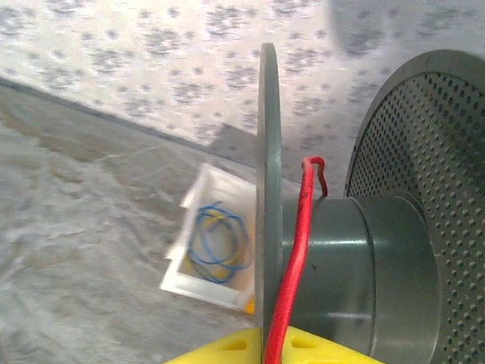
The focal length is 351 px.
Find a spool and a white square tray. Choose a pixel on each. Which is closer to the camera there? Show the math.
Spool: pixel (363, 268), depth ≈ 12.9 cm
White square tray: pixel (205, 296), depth ≈ 47.3 cm
Comparison: 12.9 < 47.3
Closer to the camera: spool
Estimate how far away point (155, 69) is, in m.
0.49
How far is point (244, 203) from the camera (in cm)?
57.0
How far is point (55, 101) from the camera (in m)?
0.52
